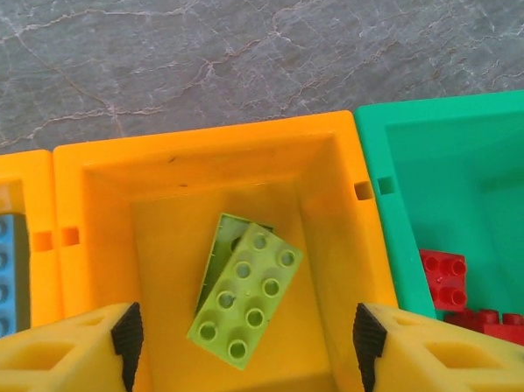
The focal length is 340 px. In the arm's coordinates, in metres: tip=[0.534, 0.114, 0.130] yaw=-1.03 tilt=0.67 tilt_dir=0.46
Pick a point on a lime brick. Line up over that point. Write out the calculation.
Lime brick: pixel (244, 290)
Spot straight below the gripper: (238, 295)
Gap right in the picture ≈ 0.003 m
Gap up in the picture ≈ 0.003 m
Picture right, in the arm's axes = (cos(yaw), sin(yaw)) = (cos(-1.03), sin(-1.03)) = (0.515, -0.857)
Picture up, in the arm's axes = (-sin(yaw), cos(yaw)) = (0.857, 0.515)
Move = gap right × picture right + gap up × picture up = 0.003 × (0.515, -0.857) + 0.003 × (0.857, 0.515) = (0.004, -0.001) m
New position = tip + move = (0.534, 0.114) + (0.004, -0.001) = (0.538, 0.113) m
Distance to move = √(0.004² + (-0.001)²) = 0.004 m
Already lined up (within 0.02 m)? 0.004 < 0.02, so yes
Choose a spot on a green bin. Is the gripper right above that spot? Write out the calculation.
Green bin: pixel (436, 110)
Spot straight below the gripper: (238, 295)
Gap right in the picture ≈ 0.084 m
Gap up in the picture ≈ 0.079 m
Picture right, in the arm's axes = (cos(yaw), sin(yaw)) = (cos(-1.03), sin(-1.03)) = (0.515, -0.857)
Picture up, in the arm's axes = (-sin(yaw), cos(yaw)) = (0.857, 0.515)
Move = gap right × picture right + gap up × picture up = 0.084 × (0.515, -0.857) + 0.079 × (0.857, 0.515) = (0.111, -0.031) m
New position = tip + move = (0.534, 0.114) + (0.111, -0.031) = (0.645, 0.083) m
Distance to move = √(0.111² + (-0.031)²) = 0.115 m
Lined up (within 0.02 m)? 0.115 ≥ 0.02, so no
